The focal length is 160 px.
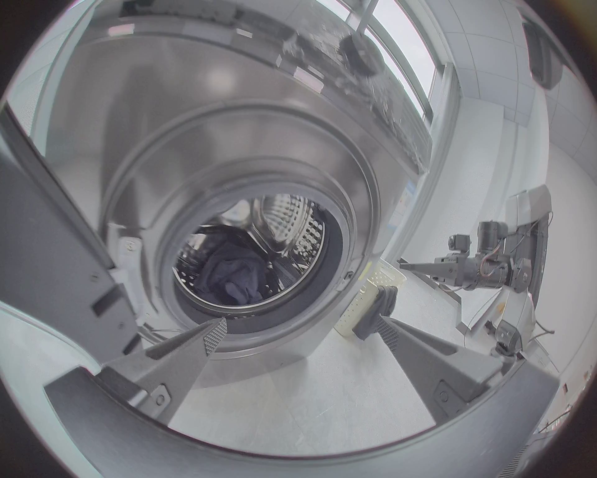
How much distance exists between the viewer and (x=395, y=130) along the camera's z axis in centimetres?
19.0

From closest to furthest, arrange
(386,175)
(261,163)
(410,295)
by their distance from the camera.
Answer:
(261,163), (386,175), (410,295)

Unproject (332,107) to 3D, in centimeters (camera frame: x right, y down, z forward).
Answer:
(3.7, -14.1, 14.2)

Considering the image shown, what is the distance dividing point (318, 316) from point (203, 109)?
0.44 metres

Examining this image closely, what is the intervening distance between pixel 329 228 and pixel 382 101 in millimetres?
219

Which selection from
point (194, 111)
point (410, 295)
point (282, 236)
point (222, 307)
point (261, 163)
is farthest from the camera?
point (410, 295)

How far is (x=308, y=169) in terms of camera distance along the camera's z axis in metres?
0.18

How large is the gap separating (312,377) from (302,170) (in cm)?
70.4

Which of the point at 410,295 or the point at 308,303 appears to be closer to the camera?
the point at 308,303

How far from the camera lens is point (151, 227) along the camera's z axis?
0.412ft

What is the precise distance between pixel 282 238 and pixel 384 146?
44.5cm

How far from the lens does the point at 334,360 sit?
0.60 meters

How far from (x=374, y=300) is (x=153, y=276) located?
27.34 inches

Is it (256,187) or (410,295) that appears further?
(410,295)

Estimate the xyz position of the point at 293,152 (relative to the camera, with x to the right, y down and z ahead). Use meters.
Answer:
(-0.006, -0.093, 0.162)

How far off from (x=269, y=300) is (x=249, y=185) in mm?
313

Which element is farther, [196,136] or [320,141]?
[320,141]

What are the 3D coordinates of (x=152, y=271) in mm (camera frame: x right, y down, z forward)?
(-164, 37, 143)

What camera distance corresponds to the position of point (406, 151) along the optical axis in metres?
0.23

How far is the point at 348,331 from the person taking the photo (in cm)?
71.6

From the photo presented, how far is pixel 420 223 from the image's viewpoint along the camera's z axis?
1.82m

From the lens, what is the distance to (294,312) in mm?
350

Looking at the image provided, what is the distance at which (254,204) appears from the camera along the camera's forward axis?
1.512ft
